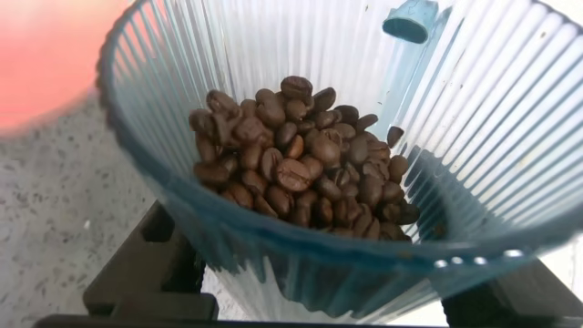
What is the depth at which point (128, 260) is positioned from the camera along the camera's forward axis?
7.2cm

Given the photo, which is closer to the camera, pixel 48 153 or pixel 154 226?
pixel 154 226

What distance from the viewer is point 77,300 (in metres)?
0.147

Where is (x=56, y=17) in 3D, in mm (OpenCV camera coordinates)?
(-119, -76, 149)

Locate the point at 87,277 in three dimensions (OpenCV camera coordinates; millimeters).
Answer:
(-105, 57, 152)

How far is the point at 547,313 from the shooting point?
0.064m

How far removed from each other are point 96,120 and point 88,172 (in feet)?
0.096

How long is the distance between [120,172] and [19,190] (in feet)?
0.155

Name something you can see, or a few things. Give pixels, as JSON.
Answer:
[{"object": "cup", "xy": [510, 137]}]

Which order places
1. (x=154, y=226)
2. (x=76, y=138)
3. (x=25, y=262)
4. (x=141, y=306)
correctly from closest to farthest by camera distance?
1. (x=141, y=306)
2. (x=154, y=226)
3. (x=25, y=262)
4. (x=76, y=138)

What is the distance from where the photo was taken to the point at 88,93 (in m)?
0.160

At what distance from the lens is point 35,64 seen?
0.140 m

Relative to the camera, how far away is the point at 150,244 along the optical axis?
0.076m

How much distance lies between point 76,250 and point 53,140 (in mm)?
56

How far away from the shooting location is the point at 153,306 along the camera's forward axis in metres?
0.061

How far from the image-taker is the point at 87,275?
0.152m

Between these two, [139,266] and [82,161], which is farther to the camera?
[82,161]

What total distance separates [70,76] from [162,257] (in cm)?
13.4
